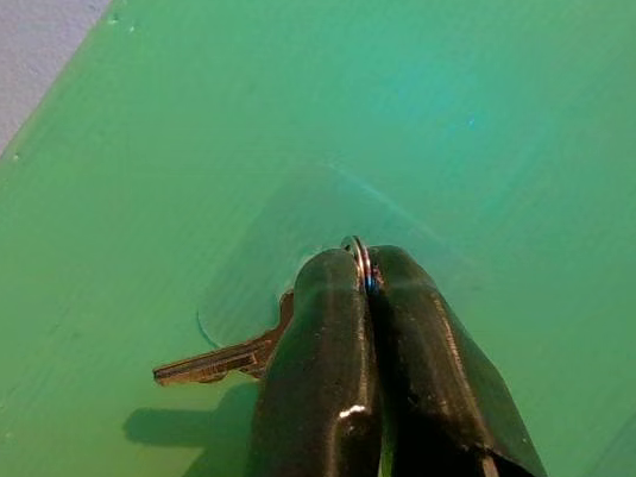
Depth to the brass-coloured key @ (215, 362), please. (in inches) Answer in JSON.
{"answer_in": 4.4}

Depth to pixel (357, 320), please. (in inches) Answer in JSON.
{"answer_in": 2.8}

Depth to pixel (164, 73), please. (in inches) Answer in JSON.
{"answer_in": 5.0}

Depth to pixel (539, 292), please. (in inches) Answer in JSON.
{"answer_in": 4.5}

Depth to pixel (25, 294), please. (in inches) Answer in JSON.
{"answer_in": 4.8}

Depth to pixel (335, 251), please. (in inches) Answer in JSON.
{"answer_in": 3.8}

